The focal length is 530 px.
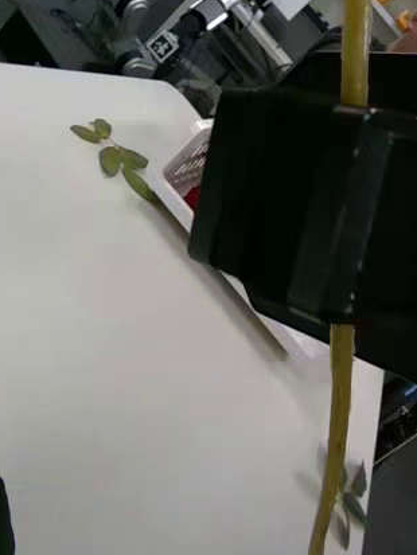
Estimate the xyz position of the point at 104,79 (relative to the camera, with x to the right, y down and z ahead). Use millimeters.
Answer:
(-171, -326, 854)

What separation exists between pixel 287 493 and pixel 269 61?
8.972 feet

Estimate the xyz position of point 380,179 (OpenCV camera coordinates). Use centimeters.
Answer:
(2.5, -1.5, 7.6)

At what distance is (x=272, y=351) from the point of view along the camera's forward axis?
731 mm

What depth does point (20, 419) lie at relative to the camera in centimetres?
39.8

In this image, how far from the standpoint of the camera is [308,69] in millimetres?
112

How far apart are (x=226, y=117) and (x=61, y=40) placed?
2419mm

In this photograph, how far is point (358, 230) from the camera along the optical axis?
0.077 metres

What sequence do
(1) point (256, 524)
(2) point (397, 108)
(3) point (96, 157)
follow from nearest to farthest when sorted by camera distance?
(2) point (397, 108)
(1) point (256, 524)
(3) point (96, 157)

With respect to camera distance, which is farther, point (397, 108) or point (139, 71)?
point (139, 71)

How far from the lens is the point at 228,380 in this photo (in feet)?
2.014

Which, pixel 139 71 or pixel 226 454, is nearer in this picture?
pixel 226 454

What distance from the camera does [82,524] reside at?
38.7 centimetres

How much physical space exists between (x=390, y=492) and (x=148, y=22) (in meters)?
2.277

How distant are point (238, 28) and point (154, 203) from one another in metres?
2.823

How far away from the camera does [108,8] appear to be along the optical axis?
1961mm

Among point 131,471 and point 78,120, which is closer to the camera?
point 131,471

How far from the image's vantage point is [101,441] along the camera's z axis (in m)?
0.440

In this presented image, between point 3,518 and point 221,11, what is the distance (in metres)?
2.130

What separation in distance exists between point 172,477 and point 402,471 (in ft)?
8.035

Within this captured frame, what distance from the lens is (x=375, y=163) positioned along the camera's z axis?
7.5 cm

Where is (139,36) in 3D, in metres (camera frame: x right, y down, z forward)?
(-0.288, -0.999, 2.123)

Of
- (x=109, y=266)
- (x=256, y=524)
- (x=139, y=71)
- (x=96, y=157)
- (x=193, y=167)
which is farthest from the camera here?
(x=139, y=71)
